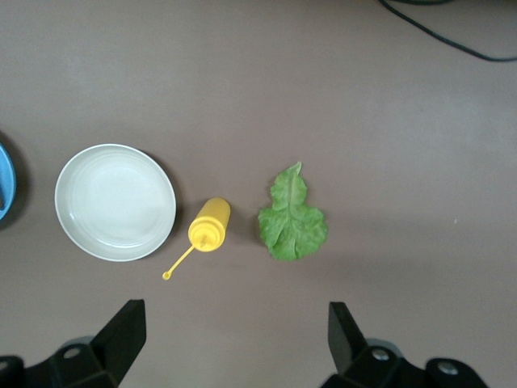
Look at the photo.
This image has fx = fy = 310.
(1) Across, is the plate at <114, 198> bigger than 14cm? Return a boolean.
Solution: True
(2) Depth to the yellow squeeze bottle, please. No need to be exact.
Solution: About 40cm from the camera.
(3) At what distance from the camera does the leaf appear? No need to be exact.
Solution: It's 54cm away.
